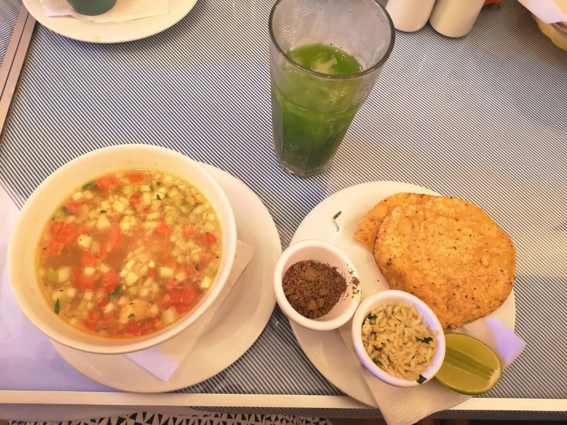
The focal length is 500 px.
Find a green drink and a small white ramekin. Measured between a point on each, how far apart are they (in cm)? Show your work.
Green drink: pixel (313, 108), depth ≈ 39.2 cm
Small white ramekin: pixel (427, 319), depth ≈ 36.8 cm
Offset in the image plane ≈ 17.9 cm
Depth offset = 39.2 − 36.8 = 2.4 cm
Total distance = √(offset in the image plane² + depth offset²) = √(17.9² + 2.4²) = 18.1 cm
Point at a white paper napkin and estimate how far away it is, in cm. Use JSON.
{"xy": [190, 335], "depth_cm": 36.6}
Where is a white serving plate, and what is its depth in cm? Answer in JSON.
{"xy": [347, 222], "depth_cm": 42.2}
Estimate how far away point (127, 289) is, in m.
0.358
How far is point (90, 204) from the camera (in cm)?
38.0
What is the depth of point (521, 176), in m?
0.503
